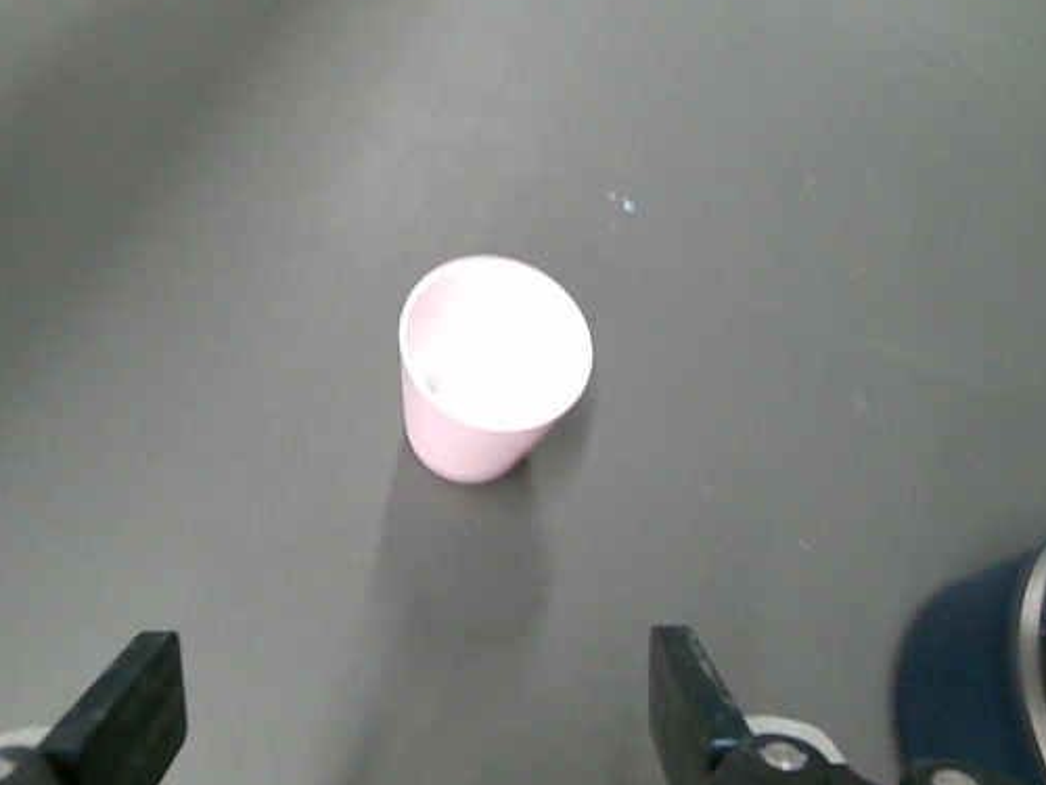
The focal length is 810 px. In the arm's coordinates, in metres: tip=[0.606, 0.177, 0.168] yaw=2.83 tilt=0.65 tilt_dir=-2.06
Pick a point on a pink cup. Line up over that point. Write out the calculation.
Pink cup: at (494, 335)
Going straight down, the gripper lands at: (388, 770)
Error right in the picture ≈ 0.037 m
Error up in the picture ≈ 0.168 m
Picture right, in the arm's axes = (cos(yaw), sin(yaw)) = (cos(2.83), sin(2.83)) = (-0.952, 0.307)
Picture up, in the arm's axes = (-sin(yaw), cos(yaw)) = (-0.307, -0.952)
Move = error right × picture right + error up × picture up = 0.037 × (-0.952, 0.307) + 0.168 × (-0.307, -0.952) = (-0.087, -0.149) m
Goal = tip + move = (0.606, 0.177) + (-0.087, -0.149) = (0.519, 0.028) m
Length of the move = √((-0.087)² + (-0.149)²) = 0.173 m
Lined up before moving (within 0.02 m)? 0.173 ≥ 0.02, so no
